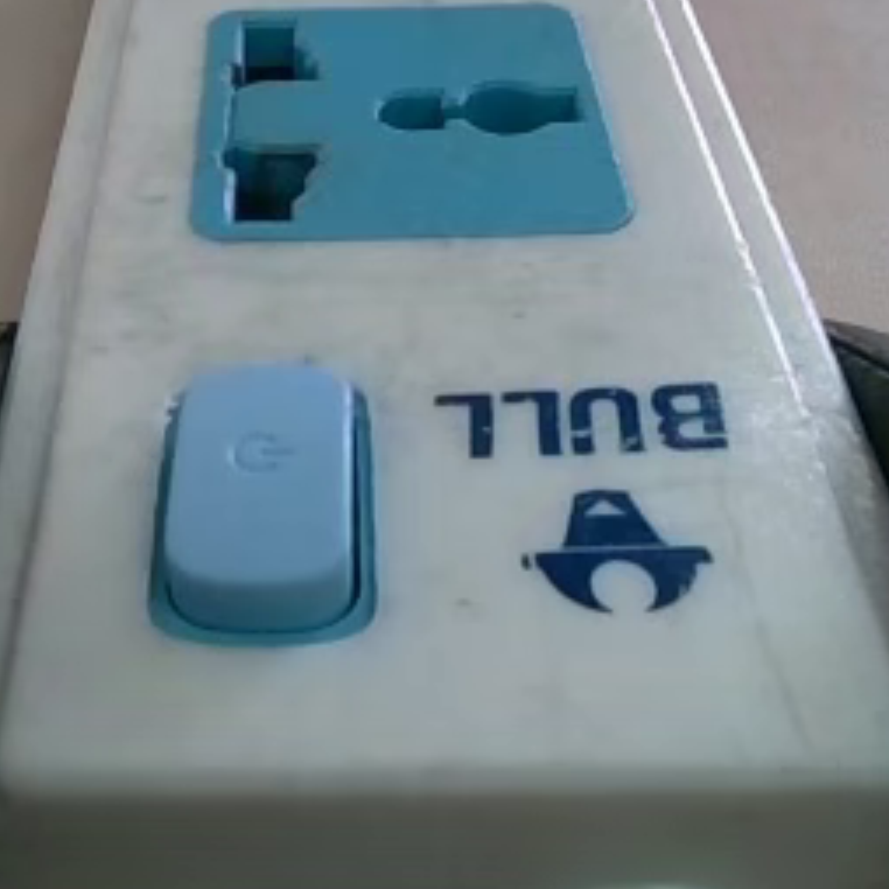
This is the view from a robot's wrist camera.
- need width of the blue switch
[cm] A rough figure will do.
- 1 cm
